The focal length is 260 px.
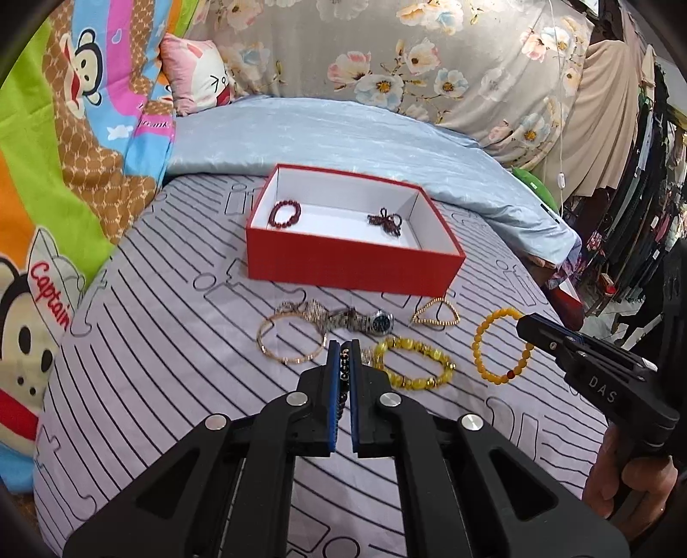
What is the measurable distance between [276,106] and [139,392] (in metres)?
1.03

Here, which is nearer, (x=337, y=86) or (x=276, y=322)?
(x=276, y=322)

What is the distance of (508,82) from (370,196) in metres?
1.19

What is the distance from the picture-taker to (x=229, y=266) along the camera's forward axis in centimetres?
27.7

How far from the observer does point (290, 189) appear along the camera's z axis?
1.264ft

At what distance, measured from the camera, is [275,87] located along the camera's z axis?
3.037ft

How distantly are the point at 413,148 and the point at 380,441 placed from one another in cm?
81.4

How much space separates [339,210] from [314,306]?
20.1 centimetres

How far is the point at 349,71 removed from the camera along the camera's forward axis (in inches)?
35.33

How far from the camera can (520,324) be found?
0.17 metres

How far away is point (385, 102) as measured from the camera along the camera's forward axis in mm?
1036

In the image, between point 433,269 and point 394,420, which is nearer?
point 394,420

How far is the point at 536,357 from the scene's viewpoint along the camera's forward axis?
0.861ft

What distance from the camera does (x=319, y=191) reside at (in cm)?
39.1

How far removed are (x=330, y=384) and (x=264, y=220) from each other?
287 mm

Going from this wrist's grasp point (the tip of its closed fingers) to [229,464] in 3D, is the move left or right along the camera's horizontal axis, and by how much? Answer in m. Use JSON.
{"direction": "left", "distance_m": 0.031}

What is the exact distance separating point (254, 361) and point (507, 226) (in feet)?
2.10

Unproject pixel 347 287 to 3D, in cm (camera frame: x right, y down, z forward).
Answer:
(0.4, 1.0, 28.3)

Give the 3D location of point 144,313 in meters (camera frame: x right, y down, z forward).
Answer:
(-0.197, 0.034, 0.206)

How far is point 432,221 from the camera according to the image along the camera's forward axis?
345 mm

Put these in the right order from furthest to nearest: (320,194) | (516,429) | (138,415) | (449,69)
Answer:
1. (449,69)
2. (320,194)
3. (516,429)
4. (138,415)

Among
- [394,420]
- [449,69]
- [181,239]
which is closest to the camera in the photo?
[394,420]

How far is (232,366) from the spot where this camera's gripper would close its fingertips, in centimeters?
12.2

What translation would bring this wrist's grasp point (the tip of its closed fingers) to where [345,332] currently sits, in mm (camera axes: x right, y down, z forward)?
(2, 16, 120)

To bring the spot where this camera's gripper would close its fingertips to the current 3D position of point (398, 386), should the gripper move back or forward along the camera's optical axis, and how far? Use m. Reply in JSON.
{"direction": "forward", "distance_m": 0.087}

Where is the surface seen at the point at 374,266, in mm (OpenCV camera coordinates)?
(31, -13, 262)
